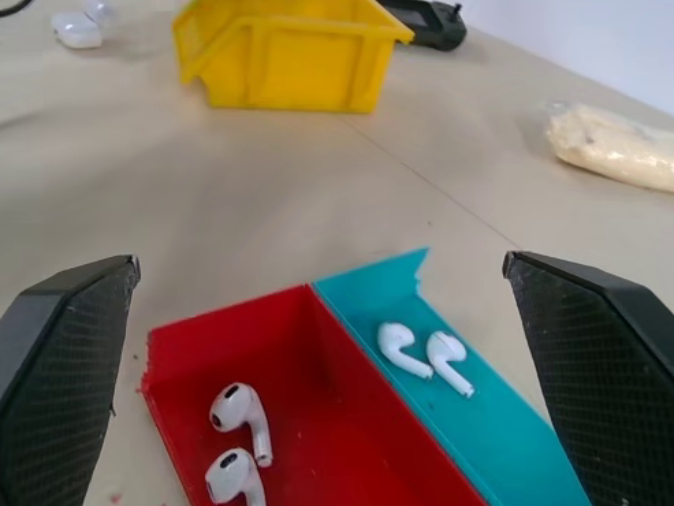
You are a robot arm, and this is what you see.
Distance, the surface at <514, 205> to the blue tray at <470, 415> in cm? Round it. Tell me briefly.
About 21cm.
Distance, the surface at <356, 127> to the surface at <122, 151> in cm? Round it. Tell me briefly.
About 20cm.
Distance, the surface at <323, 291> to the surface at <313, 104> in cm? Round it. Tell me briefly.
About 25cm.
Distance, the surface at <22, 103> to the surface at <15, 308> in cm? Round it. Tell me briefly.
About 38cm.
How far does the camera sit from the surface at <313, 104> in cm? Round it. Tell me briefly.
46cm.
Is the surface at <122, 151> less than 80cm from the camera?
yes
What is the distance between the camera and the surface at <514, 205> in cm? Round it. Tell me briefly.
About 42cm.
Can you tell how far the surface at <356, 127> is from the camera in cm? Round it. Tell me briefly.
Roughly 47cm.
